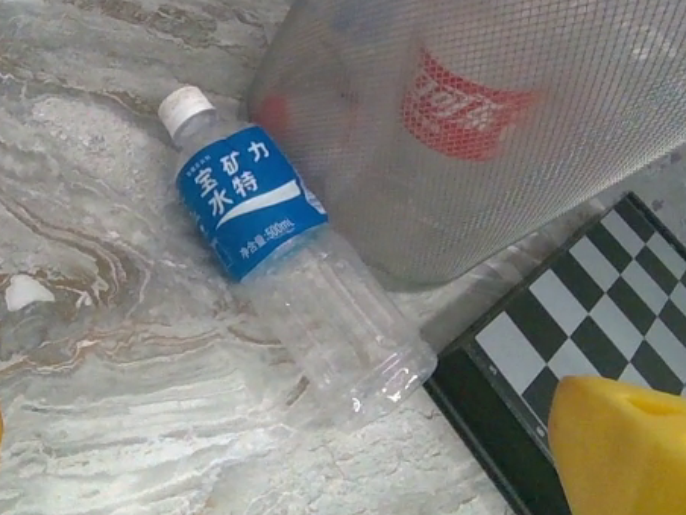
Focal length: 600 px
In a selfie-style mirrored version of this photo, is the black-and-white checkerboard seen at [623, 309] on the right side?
no
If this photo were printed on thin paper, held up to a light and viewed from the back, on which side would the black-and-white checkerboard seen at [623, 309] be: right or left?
left
